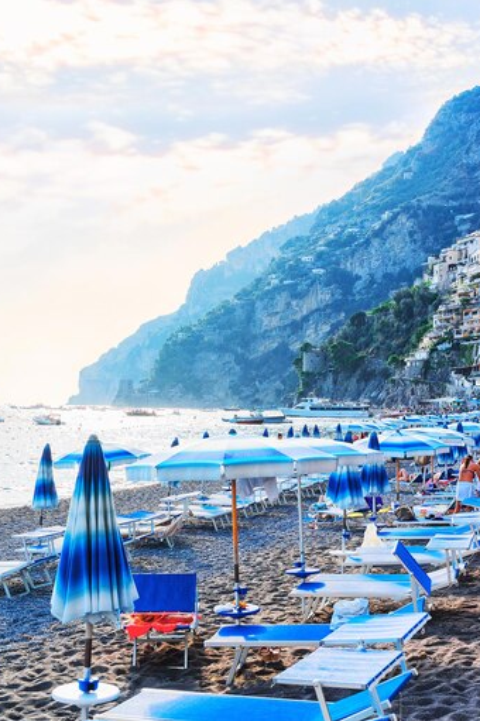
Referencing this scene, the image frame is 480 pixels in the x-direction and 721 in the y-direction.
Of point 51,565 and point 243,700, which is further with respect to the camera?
point 51,565

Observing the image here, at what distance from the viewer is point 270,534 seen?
53.6 ft

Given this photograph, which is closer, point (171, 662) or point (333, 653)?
point (333, 653)

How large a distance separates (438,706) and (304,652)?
193cm

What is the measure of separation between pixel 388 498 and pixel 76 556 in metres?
19.2

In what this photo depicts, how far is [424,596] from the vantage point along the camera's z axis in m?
7.48

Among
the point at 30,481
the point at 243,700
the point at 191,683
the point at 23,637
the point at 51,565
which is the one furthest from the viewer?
the point at 30,481

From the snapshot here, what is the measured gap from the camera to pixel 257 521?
1887 cm

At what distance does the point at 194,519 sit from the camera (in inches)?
764

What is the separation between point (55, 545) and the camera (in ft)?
44.6

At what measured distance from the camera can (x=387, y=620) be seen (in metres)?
5.84

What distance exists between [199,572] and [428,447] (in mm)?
4937

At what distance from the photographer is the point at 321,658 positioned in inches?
180

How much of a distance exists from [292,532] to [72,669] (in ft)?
32.1

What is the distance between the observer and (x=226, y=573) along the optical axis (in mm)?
11718

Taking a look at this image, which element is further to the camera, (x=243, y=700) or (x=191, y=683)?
(x=191, y=683)

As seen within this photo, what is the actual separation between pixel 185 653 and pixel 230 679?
759mm

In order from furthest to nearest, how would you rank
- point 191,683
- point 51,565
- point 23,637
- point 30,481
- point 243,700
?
point 30,481, point 51,565, point 23,637, point 191,683, point 243,700

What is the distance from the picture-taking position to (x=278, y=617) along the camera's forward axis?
27.4ft

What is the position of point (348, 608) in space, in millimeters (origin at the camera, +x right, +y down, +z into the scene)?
(1016, 2343, 7098)

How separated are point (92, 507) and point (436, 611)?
481 centimetres

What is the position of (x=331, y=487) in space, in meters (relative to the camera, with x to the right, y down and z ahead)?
(1.42, 1.99, 11.82)

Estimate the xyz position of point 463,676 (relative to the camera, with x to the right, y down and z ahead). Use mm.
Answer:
(1764, 2497, 5922)
